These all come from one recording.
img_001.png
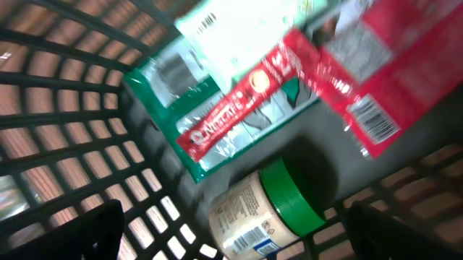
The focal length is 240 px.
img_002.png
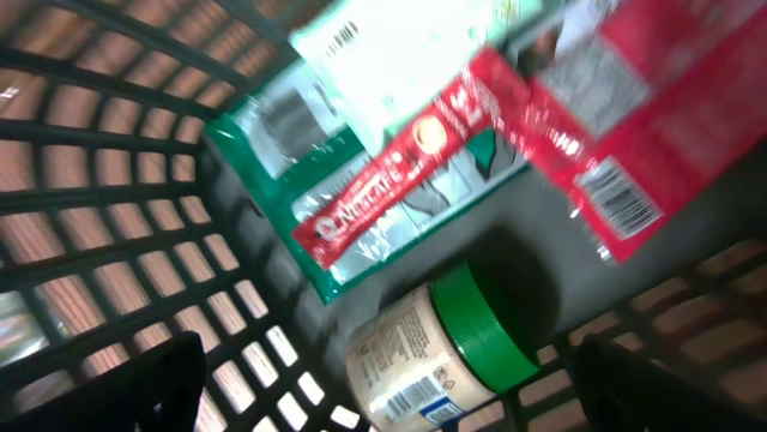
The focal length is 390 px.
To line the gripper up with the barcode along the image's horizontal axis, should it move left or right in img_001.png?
Right

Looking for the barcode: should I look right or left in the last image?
Right

